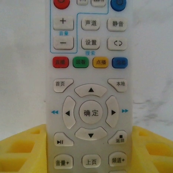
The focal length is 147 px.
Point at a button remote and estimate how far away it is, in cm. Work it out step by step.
Position in the image: (89, 93)
Endpoints: (74, 90), (106, 90)
Apparent size = 106 − 74 = 32 px
Actual size ≈ 1.7 cm
Distance from the camera = focal length × actual size / apparent size = 147 × 1.7 / 32 = 7.8 cm
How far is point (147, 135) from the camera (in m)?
0.08
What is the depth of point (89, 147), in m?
0.08
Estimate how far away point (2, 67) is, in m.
0.10
